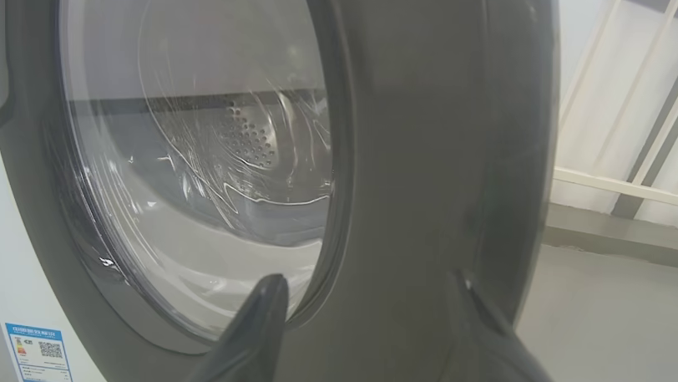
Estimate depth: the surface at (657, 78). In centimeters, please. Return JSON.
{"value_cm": 133.4}

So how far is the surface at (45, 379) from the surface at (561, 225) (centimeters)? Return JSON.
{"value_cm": 149.0}

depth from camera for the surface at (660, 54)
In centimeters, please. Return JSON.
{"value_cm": 130.4}

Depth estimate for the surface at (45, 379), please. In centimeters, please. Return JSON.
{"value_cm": 55.6}

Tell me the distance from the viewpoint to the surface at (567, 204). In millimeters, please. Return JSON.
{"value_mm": 1625}

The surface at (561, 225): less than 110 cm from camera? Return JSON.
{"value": false}

